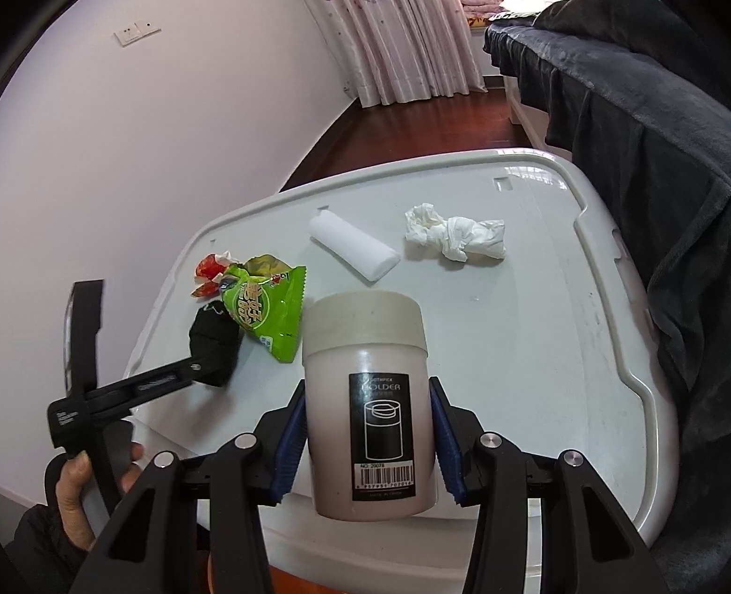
Say whether the beige toothpick holder jar seen at (367, 400) sits closer to the lens than the tissue seen at (456, 234) does. Answer: Yes
In this picture, how far from the camera is the bag seen at (269, 311)? Answer: 23.1 centimeters
From where this photo was taken, how far away is the spot at (538, 482)? Answer: 5.6 centimeters
From where the camera is, is the roll seen at (353, 248) the more distant one compared to the spot at (224, 224)? Answer: No
Measure how far the bag seen at (269, 311) and the beige toothpick holder jar seen at (367, 400) are from each other. Answer: 17.2 centimeters
If I'm looking through this camera, how far away is the sock seen at (215, 348)? Answer: 23.7 centimeters
What's the length of the vector from the roll seen at (353, 248) to the tissue seen at (456, 234)? Answer: 10.0 centimeters
